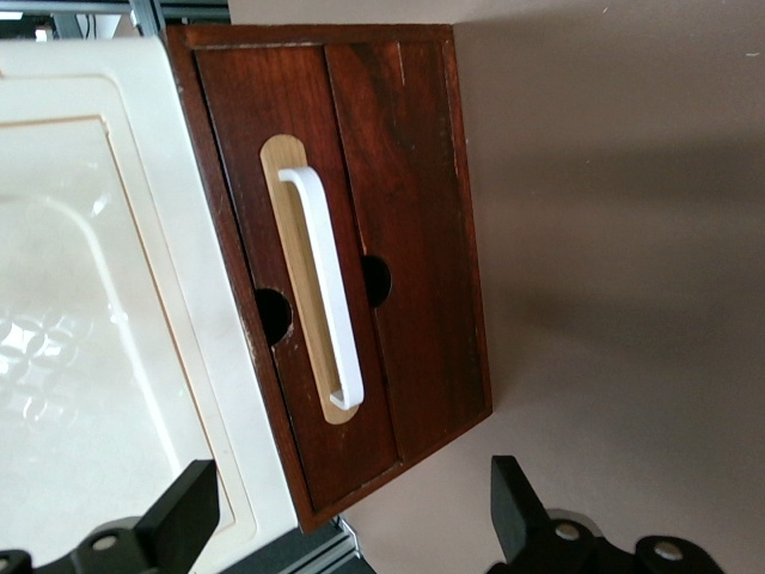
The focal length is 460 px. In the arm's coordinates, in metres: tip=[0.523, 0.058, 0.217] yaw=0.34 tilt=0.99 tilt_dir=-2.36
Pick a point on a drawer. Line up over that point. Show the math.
Drawer: at (251, 181)
Where the gripper would land: (659, 269)
Gap right in the picture ≈ -0.173 m
Gap up in the picture ≈ 0.044 m
Picture right, in the arm's axes = (cos(yaw), sin(yaw)) = (cos(0.34), sin(0.34)) = (0.943, 0.333)
Picture up, in the arm's axes = (-sin(yaw), cos(yaw)) = (-0.333, 0.943)
Move = gap right * picture right + gap up * picture up = -0.173 * (0.943, 0.333) + 0.044 * (-0.333, 0.943) = (-0.178, -0.016) m
Target = tip + move = (0.523, 0.058) + (-0.178, -0.016) = (0.345, 0.042) m
Length of the move = sqrt((-0.178)^2 + (-0.016)^2) = 0.179 m
Lined up to begin with (within 0.02 m)? 0.179 >= 0.02, so no
